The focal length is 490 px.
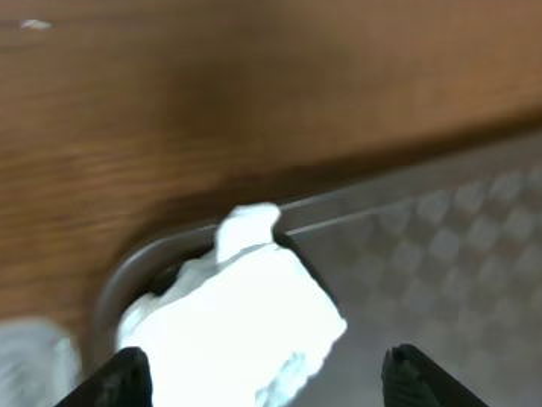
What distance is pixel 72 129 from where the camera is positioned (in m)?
0.22

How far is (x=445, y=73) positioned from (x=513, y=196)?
63 millimetres

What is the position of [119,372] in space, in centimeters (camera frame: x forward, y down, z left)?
(8.0, 2.7, 2.5)

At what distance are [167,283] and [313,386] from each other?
75 mm

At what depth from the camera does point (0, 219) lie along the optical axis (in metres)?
0.22

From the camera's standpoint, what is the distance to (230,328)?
0.19 m

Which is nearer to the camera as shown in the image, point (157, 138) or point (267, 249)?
point (267, 249)

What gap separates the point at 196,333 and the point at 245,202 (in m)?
0.06

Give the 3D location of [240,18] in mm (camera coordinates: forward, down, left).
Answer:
(228, -86, 14)

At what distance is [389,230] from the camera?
0.704 ft

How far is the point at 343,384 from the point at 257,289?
2.26 inches

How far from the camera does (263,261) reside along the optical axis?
19.5 centimetres

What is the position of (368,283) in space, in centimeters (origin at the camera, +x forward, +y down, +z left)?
(21.2, 3.4, -4.2)

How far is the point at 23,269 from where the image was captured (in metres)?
0.21

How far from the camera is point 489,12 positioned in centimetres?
23.0

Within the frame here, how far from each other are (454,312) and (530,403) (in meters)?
0.05

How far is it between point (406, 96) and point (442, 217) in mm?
57

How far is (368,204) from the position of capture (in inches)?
8.47

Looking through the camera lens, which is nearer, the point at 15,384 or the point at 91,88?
the point at 15,384

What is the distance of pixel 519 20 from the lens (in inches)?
9.01

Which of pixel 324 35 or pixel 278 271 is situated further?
pixel 324 35
